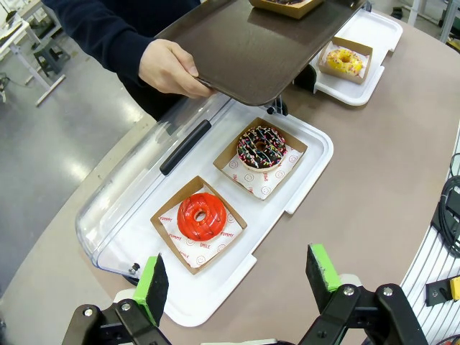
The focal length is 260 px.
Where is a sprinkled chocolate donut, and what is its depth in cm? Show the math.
Pixel: (261, 147)
Edges: (245, 164), (278, 131)
Apparent size = √((278 − 245)² + (164 − 131)²) = 47 px
Actual size ≈ 9.2 cm
Depth = focal length × actual size / apparent size = 260 × 9.2 / 47 = 50.9 cm
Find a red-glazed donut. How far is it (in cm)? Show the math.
Pixel: (197, 230)
Edges: (177, 217), (226, 217)
Apparent size = 226 − 177 = 49 px
Actual size ≈ 8.9 cm
Depth = focal length × actual size / apparent size = 260 × 8.9 / 49 = 47.2 cm
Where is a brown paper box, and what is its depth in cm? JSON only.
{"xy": [197, 183], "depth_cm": 49.9}
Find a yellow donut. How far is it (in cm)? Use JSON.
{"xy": [343, 60], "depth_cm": 57.6}
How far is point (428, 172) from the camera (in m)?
0.446
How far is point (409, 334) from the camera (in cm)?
6.1
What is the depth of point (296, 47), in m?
0.370
